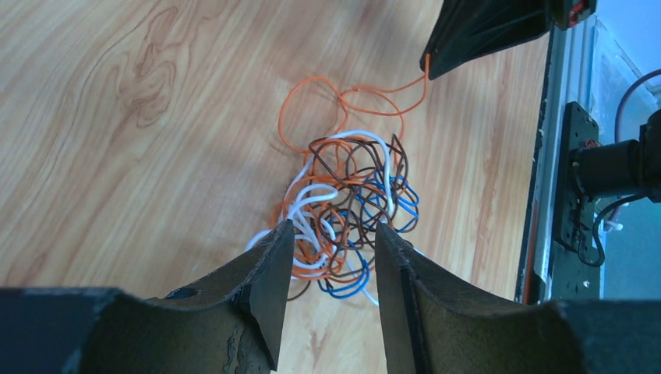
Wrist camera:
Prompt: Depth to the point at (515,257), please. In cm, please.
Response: That's 35.0 centimetres.

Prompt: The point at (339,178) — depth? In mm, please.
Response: Around 246 millimetres.

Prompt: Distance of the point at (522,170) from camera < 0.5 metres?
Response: yes

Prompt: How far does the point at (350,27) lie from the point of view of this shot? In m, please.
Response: 0.282 metres.

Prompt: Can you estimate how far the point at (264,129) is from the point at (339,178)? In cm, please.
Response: It comes to 6.3 centimetres.

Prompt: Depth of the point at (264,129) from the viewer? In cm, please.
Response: 23.0 centimetres.

